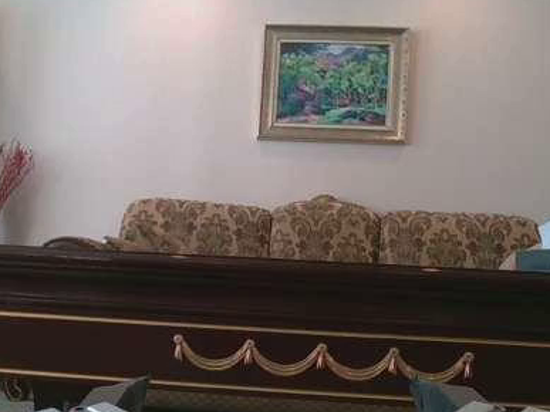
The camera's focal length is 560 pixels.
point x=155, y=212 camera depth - 275 centimetres.
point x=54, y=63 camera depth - 325 centimetres.
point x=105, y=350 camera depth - 84 centimetres.
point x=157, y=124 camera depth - 315 centimetres.
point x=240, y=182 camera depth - 306 centimetres.
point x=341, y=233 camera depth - 269 centimetres.
